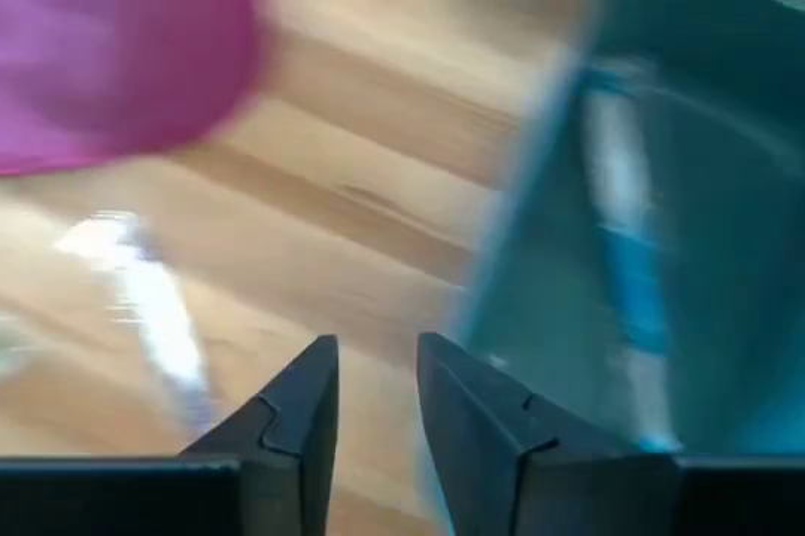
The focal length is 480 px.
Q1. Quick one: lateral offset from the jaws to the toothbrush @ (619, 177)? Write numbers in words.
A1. One hundred eight millimetres to the right

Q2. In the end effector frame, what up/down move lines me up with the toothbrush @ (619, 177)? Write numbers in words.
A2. Nineteen millimetres up

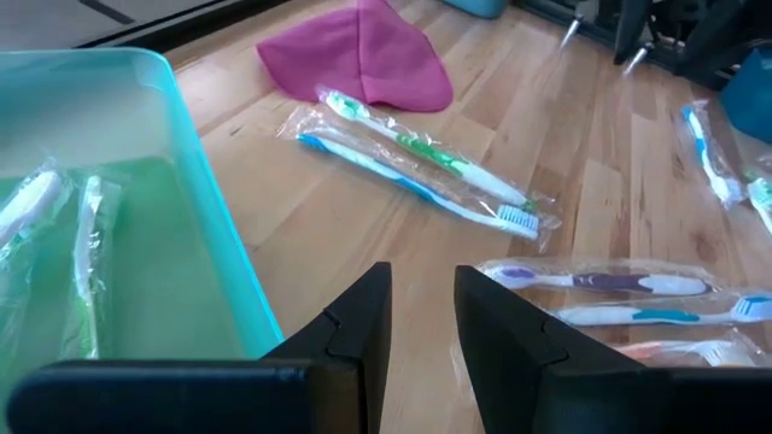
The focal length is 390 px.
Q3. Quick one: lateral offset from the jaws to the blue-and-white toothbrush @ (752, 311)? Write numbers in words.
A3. Two hundred forty-one millimetres to the right

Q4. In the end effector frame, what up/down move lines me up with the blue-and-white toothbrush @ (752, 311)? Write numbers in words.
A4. Ninety-five millimetres down

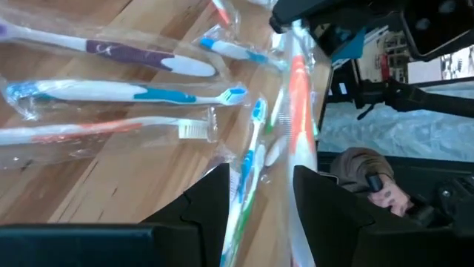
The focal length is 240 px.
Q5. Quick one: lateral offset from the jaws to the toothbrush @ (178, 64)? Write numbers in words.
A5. Fifty-nine millimetres to the left

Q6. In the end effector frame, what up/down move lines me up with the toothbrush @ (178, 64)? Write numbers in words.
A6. Forty-three millimetres up

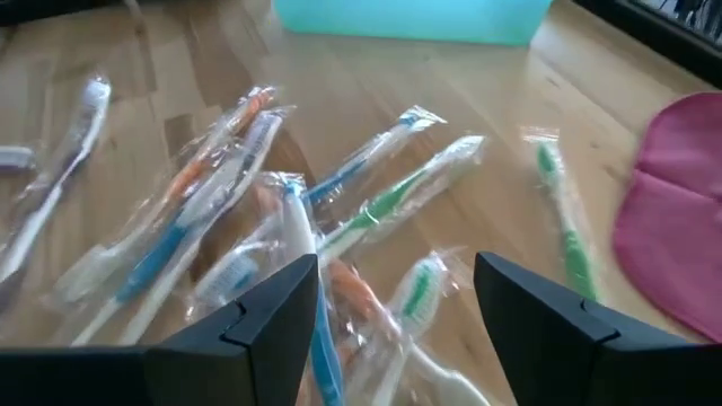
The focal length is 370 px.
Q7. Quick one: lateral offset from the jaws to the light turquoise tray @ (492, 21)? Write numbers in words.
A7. Ninety-three millimetres to the right

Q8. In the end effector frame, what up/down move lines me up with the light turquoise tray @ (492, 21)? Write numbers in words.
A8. Ninety millimetres up

